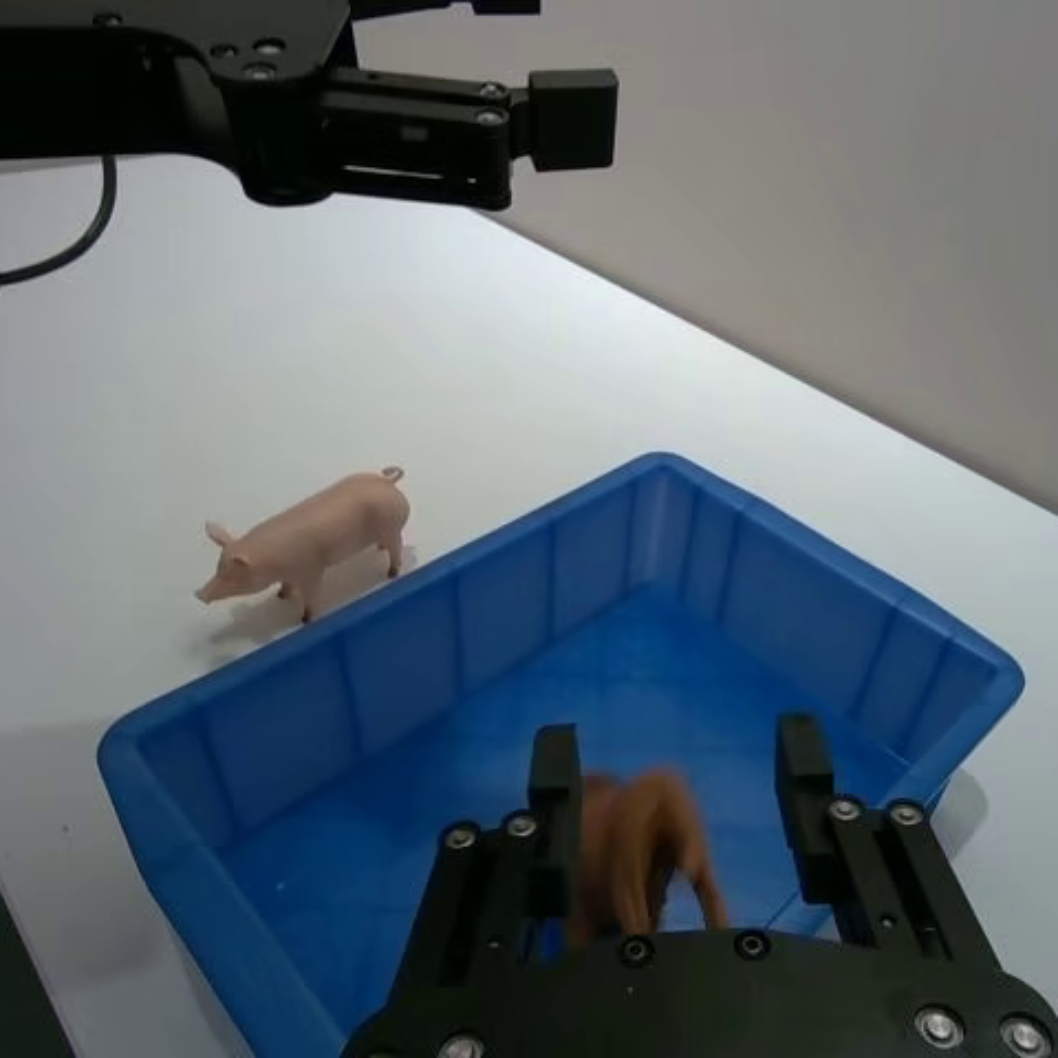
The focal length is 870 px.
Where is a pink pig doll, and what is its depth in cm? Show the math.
Position in the image: (305, 536)
Edges: (197, 595), (406, 521)
Apparent size = sqrt((406 - 197)^2 + (595 - 521)^2) = 222 px
True size ≈ 8.9 cm
Distance from the camera = focal length * true size / apparent size = 870 * 8.9 / 222 = 34.9 cm
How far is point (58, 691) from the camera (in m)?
0.339
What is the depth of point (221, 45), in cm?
16.8
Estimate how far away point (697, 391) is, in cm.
56.7
